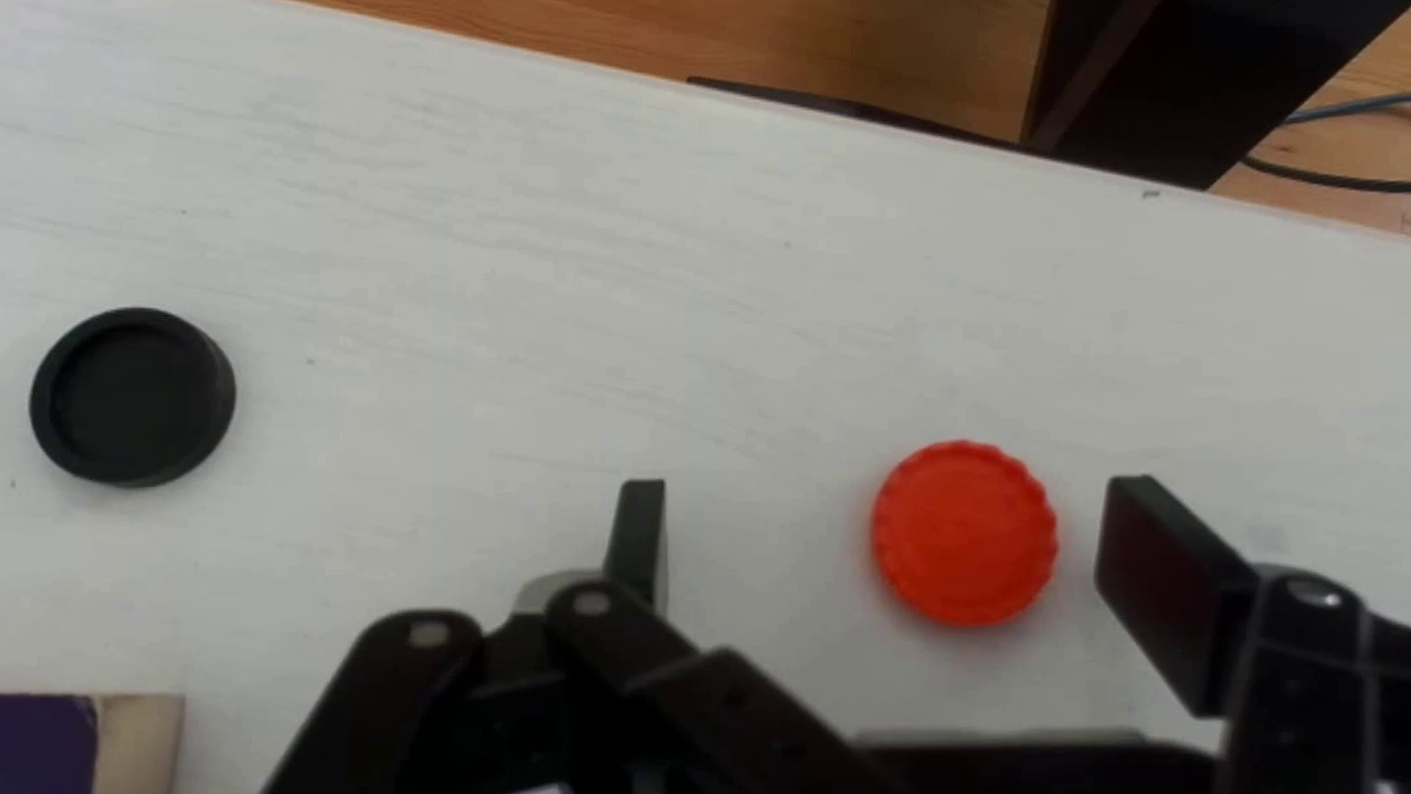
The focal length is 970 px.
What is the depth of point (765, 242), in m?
0.186
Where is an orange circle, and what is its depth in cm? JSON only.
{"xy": [964, 533], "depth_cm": 16.8}
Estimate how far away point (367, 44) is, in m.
0.193
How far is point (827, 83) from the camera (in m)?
0.930
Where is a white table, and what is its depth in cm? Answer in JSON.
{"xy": [495, 276], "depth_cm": 18.2}
